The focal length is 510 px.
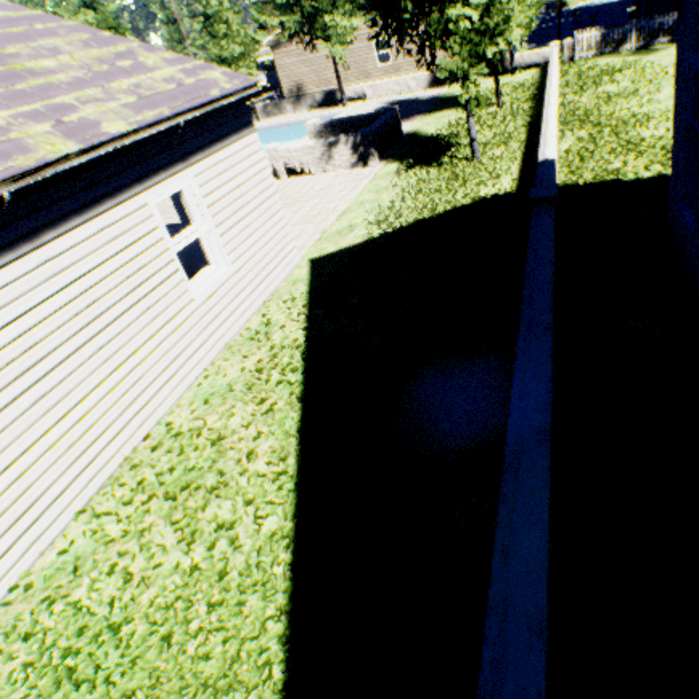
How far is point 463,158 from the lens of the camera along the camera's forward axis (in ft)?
45.4

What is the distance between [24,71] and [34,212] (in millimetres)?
2105

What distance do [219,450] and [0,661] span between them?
2445 mm

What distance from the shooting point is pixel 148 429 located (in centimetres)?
716

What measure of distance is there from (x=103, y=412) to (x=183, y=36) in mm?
78970

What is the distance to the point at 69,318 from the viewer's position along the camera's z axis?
240 inches

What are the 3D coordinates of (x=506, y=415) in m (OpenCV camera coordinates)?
(1.74, 0.70, 5.58)

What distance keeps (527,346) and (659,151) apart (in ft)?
28.8

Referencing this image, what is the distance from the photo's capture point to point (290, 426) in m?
6.44

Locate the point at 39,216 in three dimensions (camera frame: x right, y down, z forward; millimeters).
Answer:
(-3255, -1450, 5718)

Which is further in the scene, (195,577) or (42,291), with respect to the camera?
(42,291)

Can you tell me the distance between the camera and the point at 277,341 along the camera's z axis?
825 centimetres

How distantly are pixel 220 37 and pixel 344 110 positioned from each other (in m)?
7.69

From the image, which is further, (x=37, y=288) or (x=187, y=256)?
(x=187, y=256)

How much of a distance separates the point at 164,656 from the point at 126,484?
2347 millimetres

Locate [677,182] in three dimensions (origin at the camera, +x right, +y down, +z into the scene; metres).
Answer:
(4.73, -2.40, 6.73)

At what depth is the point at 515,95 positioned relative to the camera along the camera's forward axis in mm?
19210

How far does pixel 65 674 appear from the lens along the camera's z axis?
15.6 ft

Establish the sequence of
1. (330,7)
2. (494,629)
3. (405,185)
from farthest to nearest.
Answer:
(330,7) > (405,185) > (494,629)

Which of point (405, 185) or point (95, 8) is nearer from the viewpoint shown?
point (405, 185)

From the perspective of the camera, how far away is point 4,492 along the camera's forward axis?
5.57 metres

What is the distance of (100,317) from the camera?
6.44m

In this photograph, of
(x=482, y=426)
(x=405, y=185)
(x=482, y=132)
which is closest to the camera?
(x=482, y=426)
